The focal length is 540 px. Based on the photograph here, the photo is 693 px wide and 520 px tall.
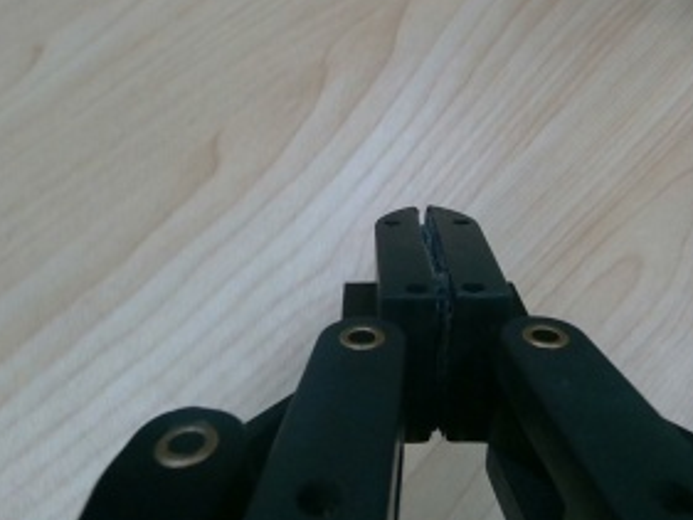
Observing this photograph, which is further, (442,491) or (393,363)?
(442,491)

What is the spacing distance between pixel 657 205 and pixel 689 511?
5.42 inches

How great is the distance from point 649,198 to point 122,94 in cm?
19.6

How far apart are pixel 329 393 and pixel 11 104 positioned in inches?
8.39

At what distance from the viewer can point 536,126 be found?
184 mm

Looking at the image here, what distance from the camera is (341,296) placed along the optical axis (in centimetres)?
15.9

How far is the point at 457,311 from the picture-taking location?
0.275 feet

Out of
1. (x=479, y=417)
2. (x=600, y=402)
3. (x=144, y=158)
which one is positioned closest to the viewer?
(x=600, y=402)

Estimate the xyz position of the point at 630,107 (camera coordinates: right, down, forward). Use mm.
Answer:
(102, -55, 184)

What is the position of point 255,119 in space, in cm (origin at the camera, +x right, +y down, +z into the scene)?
(-3.3, -5.2, 20.0)

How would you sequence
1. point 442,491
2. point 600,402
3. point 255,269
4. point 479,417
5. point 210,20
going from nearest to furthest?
1. point 600,402
2. point 479,417
3. point 442,491
4. point 255,269
5. point 210,20

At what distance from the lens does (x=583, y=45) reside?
202 mm

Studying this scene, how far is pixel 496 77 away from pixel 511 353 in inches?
6.04

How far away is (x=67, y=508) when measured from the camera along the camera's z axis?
138 millimetres

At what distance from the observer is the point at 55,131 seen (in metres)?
0.208

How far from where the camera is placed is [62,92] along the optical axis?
0.219 metres

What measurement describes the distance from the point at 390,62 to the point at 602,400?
174 millimetres

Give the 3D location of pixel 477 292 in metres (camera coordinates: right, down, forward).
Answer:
(0.022, 0.005, 0.087)

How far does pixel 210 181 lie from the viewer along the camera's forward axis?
188mm

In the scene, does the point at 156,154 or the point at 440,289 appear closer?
the point at 440,289

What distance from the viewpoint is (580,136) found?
0.180 meters
